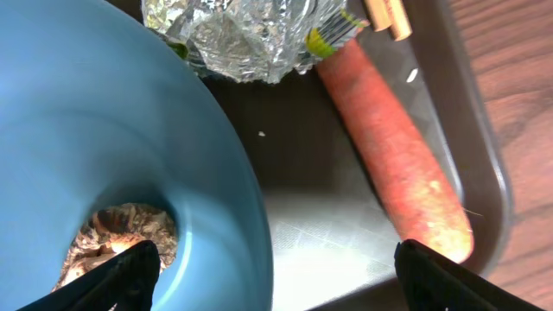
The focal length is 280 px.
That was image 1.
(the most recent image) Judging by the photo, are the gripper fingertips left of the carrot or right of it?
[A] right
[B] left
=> B
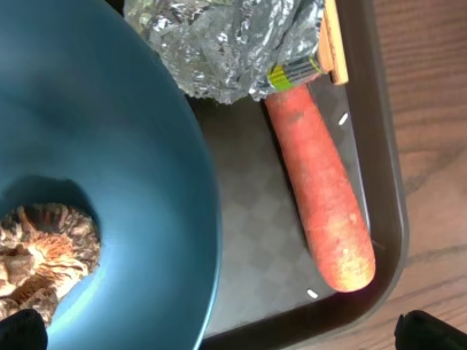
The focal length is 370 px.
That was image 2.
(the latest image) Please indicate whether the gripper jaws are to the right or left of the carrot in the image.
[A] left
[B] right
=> A
